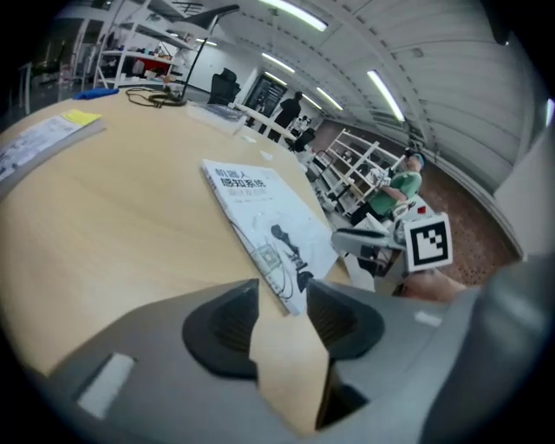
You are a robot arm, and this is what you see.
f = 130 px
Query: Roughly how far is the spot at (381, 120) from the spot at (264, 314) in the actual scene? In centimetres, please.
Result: Approx. 450.1 cm.
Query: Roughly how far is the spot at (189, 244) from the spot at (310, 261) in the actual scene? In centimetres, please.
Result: Approx. 16.5 cm.
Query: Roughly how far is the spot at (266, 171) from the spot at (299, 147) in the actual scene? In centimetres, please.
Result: Approx. 371.6 cm.
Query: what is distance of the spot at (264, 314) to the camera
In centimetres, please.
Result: Approx. 11.6 cm.
